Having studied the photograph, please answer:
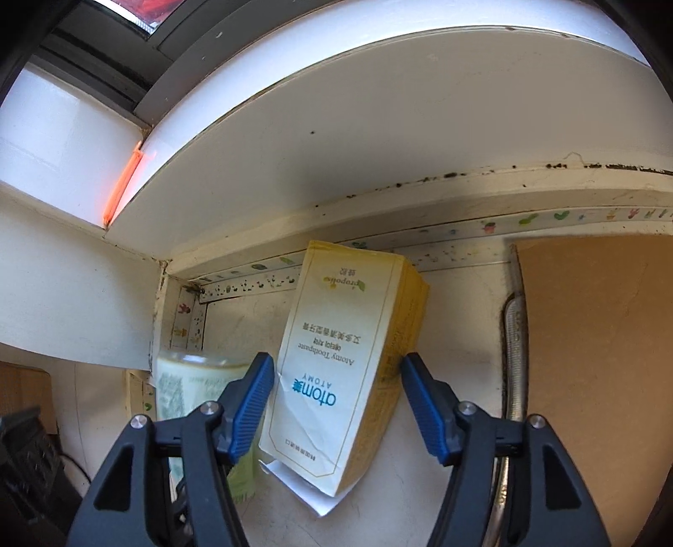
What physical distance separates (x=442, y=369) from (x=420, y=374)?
35 millimetres

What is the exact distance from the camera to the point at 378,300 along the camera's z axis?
10.5cm

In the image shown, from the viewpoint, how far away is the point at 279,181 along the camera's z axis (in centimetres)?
11.2

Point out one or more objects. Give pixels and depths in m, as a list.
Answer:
- yellow-and-white rectangular cardboard toothpaste box (348, 370): 0.105 m

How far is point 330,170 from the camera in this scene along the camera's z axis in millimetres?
106

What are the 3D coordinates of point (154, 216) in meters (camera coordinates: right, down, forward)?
(-0.119, -0.048, 0.132)

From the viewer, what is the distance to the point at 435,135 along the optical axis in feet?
0.27

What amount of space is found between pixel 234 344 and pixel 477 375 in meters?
0.18

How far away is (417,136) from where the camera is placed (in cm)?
8.3

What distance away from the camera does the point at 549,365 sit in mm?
88

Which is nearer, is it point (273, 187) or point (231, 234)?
point (273, 187)

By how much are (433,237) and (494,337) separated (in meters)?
0.06

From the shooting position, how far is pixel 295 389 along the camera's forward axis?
0.12m

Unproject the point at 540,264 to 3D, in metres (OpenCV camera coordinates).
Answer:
(0.102, -0.013, 0.100)

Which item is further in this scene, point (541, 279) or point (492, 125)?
point (541, 279)

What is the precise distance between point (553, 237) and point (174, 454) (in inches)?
7.61

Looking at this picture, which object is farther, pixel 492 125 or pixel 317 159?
pixel 317 159

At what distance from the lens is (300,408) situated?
0.367 ft
